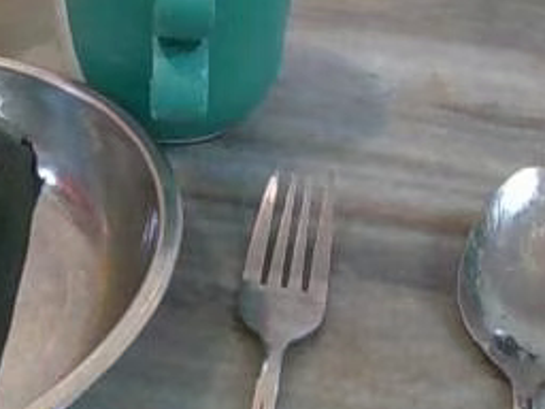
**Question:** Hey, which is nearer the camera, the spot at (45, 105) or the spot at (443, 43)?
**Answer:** The spot at (45, 105).

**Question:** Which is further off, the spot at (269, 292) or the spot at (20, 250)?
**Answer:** The spot at (269, 292).

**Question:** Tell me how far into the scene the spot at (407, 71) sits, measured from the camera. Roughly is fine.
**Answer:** About 35 cm.

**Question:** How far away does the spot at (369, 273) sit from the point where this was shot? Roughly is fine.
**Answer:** About 25 cm.

